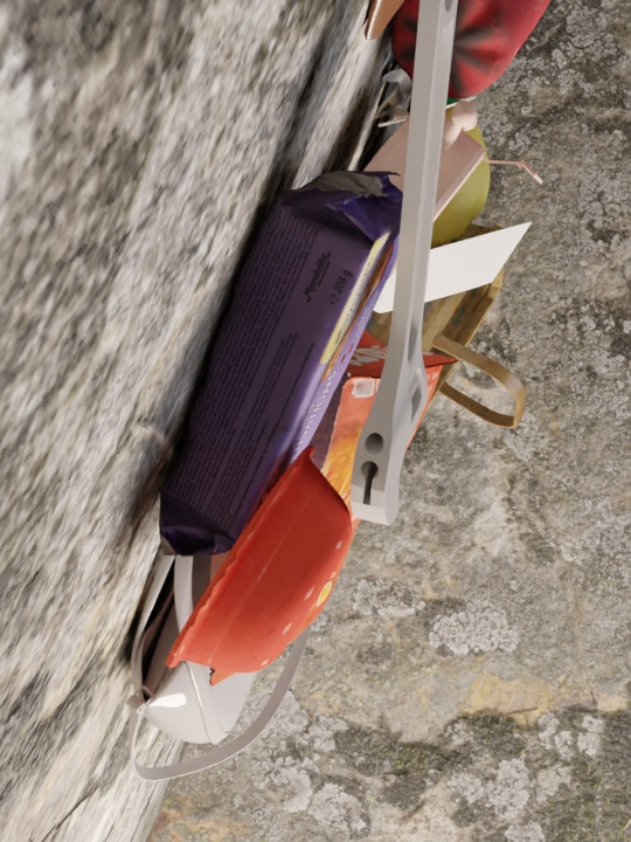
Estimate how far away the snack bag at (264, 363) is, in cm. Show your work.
Opposite edges: (352, 171), (201, 556)
Real size ≈ 20.6 cm
Size in pixels = √((352 − 201)² + (556 − 171)²) = 414 px
Focal length ≈ 1070 px
Depth = focal length × real size ÷ size in pixels = 1070 × 20.6 ÷ 414 = 53.2 cm
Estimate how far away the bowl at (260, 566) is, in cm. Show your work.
Opposite edges: (309, 451), (170, 667)
Real size ≈ 12.9 cm
Size in pixels = √((309 − 170)² + (667 − 451)²) = 257 px
Depth = focal length × real size ÷ size in pixels = 1070 × 12.9 ÷ 257 = 53.7 cm
